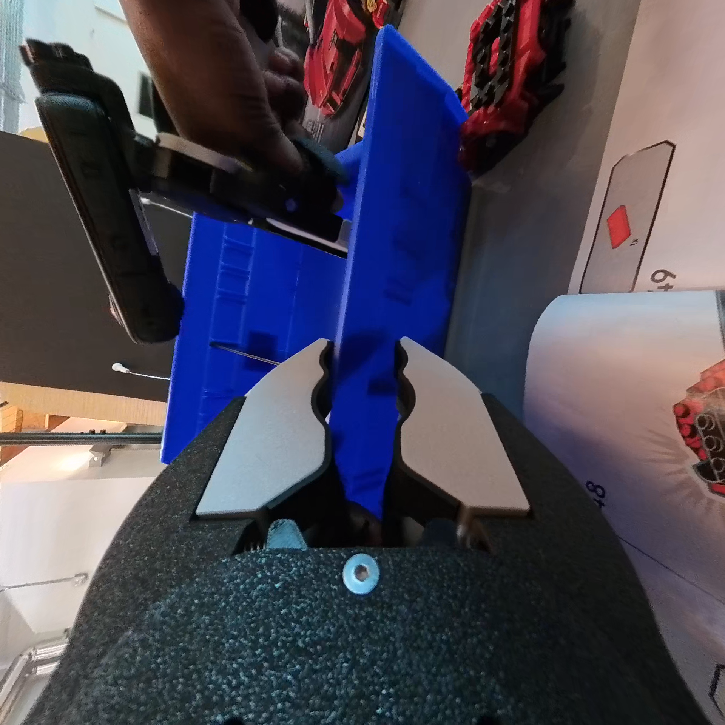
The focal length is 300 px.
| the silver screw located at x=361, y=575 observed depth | 52 mm. |
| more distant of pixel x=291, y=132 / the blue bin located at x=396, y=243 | Pixel x=291, y=132. |
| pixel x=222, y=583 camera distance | 49 mm. |
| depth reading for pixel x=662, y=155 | 105 mm. |
